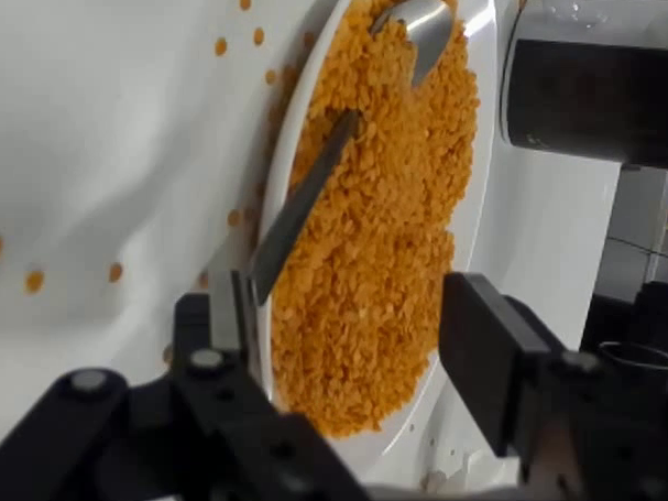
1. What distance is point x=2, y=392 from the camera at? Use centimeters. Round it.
The depth is 13 centimeters.
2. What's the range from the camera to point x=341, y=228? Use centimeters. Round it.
23 centimeters or so.
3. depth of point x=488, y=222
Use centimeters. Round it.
44 centimeters or so.
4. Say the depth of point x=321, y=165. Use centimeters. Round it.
19 centimeters or so.
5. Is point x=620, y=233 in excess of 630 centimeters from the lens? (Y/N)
N.
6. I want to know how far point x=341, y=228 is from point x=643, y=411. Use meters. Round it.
About 0.13 meters apart.
